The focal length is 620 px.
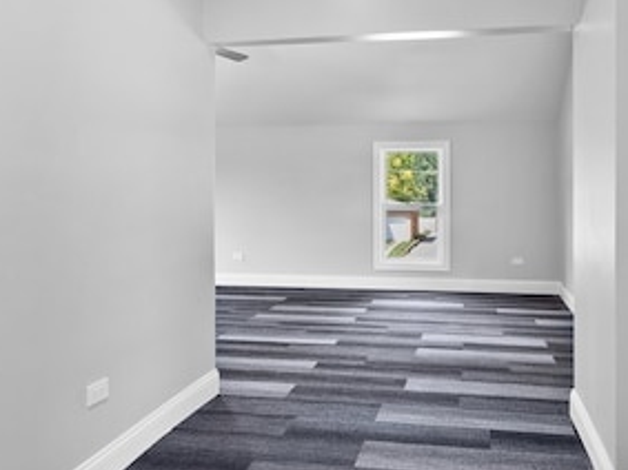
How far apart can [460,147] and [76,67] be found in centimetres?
546

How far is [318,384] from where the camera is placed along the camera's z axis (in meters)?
3.72

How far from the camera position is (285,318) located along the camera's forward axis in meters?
5.76

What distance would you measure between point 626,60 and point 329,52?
390 cm

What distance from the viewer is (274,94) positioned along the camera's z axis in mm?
6724

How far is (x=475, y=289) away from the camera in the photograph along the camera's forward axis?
7.07m

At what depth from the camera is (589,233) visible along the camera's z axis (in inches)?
103

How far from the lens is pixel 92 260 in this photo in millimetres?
2362

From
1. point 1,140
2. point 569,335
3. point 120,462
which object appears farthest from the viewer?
point 569,335

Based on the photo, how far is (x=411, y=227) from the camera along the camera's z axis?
24.2ft

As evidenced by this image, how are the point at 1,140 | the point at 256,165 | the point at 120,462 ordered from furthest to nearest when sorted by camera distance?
1. the point at 256,165
2. the point at 120,462
3. the point at 1,140

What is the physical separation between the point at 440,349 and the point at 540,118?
11.2 feet

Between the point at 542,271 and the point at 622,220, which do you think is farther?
the point at 542,271

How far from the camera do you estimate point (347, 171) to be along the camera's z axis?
24.4 feet

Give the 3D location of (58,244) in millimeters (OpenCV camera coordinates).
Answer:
(-843, 26, 2182)

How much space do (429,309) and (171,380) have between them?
3559 millimetres

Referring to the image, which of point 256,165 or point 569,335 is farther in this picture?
point 256,165

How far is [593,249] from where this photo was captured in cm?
251

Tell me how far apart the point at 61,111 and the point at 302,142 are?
18.1 feet

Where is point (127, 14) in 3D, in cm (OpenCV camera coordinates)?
(-73, -89, 252)

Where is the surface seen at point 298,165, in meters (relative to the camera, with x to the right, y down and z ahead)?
(-0.16, -0.87, 7.62)

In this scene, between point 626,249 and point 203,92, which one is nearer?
point 626,249

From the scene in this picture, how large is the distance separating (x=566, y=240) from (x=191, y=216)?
4604mm
